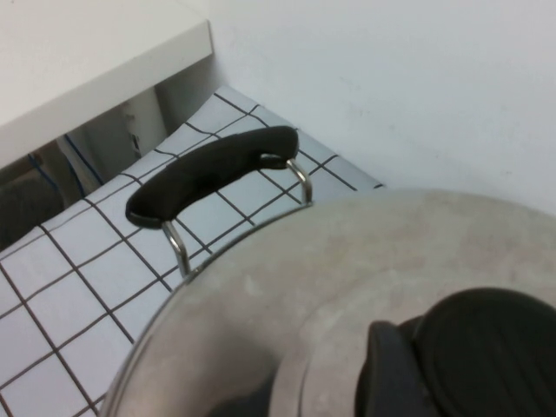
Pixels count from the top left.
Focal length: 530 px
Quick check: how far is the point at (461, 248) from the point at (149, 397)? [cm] 12.0 cm.
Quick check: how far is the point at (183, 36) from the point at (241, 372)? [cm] 39.8 cm.
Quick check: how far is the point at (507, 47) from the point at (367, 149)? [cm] 15.3 cm.
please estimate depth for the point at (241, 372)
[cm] 17.8 cm.
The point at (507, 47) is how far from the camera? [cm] 29.0 cm.
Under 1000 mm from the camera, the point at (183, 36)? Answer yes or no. Yes.
